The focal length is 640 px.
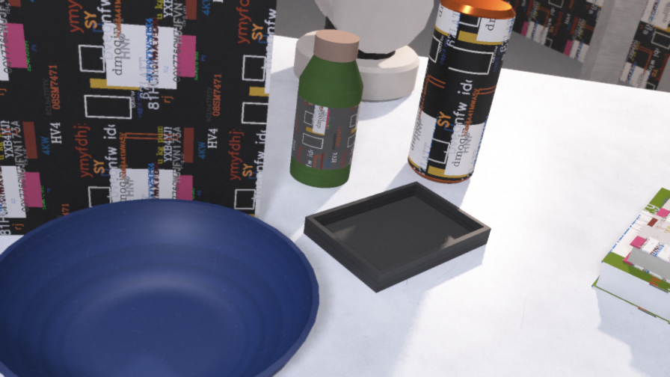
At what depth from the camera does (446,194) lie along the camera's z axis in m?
0.480

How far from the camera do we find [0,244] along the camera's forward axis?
0.362 m

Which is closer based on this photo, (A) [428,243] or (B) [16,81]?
(B) [16,81]

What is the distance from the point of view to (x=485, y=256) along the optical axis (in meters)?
0.415

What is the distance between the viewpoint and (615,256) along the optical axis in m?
0.398

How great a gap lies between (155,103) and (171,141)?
0.024 meters

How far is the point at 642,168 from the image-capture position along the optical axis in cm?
56.9

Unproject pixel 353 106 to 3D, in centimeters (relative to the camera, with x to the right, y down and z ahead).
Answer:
(1.3, -5.6, 44.1)

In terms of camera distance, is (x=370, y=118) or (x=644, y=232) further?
(x=370, y=118)

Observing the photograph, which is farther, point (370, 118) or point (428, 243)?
point (370, 118)

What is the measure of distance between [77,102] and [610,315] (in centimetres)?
32.2

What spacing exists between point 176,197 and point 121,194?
30 mm

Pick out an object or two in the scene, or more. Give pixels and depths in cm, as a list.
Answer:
- tray [395,234]: 41.8 cm
- bottle [327,111]: 43.6 cm
- can [459,87]: 45.4 cm

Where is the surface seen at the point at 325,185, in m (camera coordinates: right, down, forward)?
(-0.007, -0.002, 0.464)

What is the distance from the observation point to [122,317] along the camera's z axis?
12.52 inches

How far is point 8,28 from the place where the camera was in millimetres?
313

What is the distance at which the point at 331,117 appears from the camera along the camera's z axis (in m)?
0.438

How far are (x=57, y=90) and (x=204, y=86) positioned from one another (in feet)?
0.244
